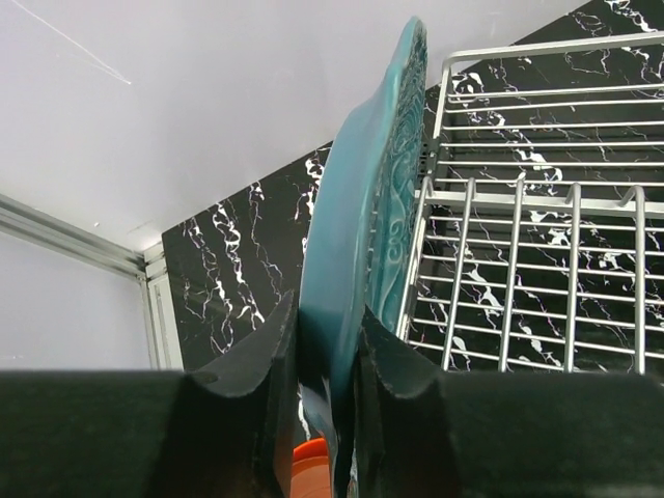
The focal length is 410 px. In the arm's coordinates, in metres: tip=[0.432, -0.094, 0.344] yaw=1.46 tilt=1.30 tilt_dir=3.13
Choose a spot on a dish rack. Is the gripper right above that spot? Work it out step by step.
Dish rack: at (541, 184)
Spot straight below the gripper: (432, 389)
Gap right in the picture ~ 0.146 m
Gap up in the picture ~ 0.222 m
Picture right, in the arm's axes = (cos(yaw), sin(yaw)) = (cos(1.46), sin(1.46)) = (0.111, 0.994)
Picture up, in the arm's axes = (-sin(yaw), cos(yaw)) = (-0.994, 0.111)
Move = gap right * picture right + gap up * picture up = 0.146 * (0.111, 0.994) + 0.222 * (-0.994, 0.111) = (-0.204, 0.170) m
Goal = tip + move = (0.432, -0.094) + (-0.204, 0.170) = (0.228, 0.076) m
Distance to move = sqrt((-0.204)**2 + 0.170**2) = 0.266 m
Lined up (within 0.02 m)? 0.266 >= 0.02, so no
